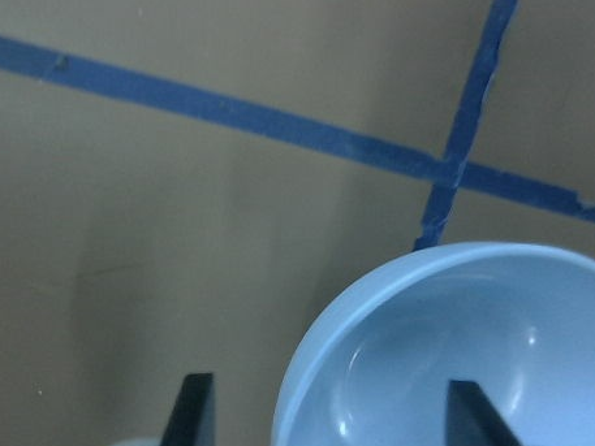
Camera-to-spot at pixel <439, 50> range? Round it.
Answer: 8 inches
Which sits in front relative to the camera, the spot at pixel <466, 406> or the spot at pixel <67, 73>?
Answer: The spot at pixel <466, 406>
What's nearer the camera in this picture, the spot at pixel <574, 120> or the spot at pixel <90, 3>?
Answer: The spot at pixel <90, 3>
